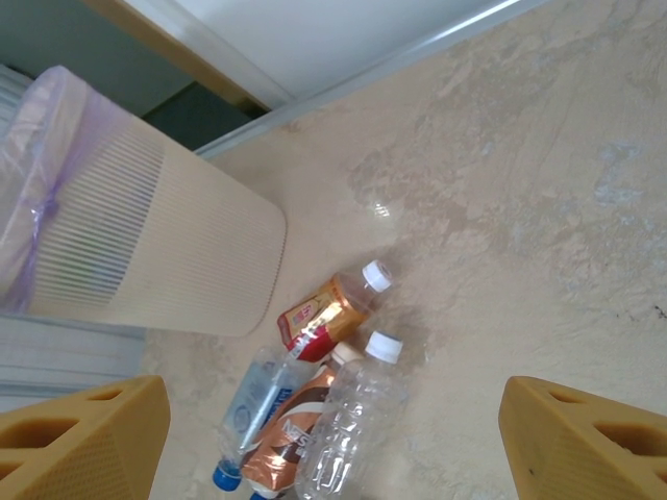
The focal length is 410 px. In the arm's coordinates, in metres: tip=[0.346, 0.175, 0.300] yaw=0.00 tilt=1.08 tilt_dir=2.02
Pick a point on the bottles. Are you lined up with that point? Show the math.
Bottles: at (350, 417)
Spot straight below the gripper: (585, 428)
Offset right in the picture ≈ -0.172 m
Offset up in the picture ≈ 0.012 m
Picture right, in the arm's axes = (cos(yaw), sin(yaw)) = (cos(0.00), sin(0.00)) = (1.000, 0.000)
Picture up, in the arm's axes = (-sin(yaw), cos(yaw)) = (0.000, 1.000)
Move = offset right × picture right + offset up × picture up = -0.172 × (1.000, 0.000) + 0.012 × (0.000, 1.000) = (-0.172, 0.012) m
Goal = tip + move = (0.346, 0.175) + (-0.172, 0.012) = (0.174, 0.187) m
Length of the move = √((-0.172)² + 0.012²) = 0.172 m
Lined up (within 0.02 m)? 0.172 ≥ 0.02, so no
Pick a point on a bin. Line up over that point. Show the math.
Bin: at (146, 250)
Spot straight below the gripper: (585, 428)
Offset right in the picture ≈ -0.316 m
Offset up in the picture ≈ 0.165 m
Picture right, in the arm's axes = (cos(yaw), sin(yaw)) = (cos(0.00), sin(0.00)) = (1.000, 0.000)
Picture up, in the arm's axes = (-sin(yaw), cos(yaw)) = (0.000, 1.000)
Move = offset right × picture right + offset up × picture up = -0.316 × (1.000, 0.000) + 0.165 × (0.000, 1.000) = (-0.316, 0.165) m
Goal = tip + move = (0.346, 0.175) + (-0.316, 0.165) = (0.030, 0.340) m
Length of the move = √((-0.316)² + 0.165²) = 0.356 m
Lined up to begin with (within 0.02 m)? 0.356 ≥ 0.02, so no
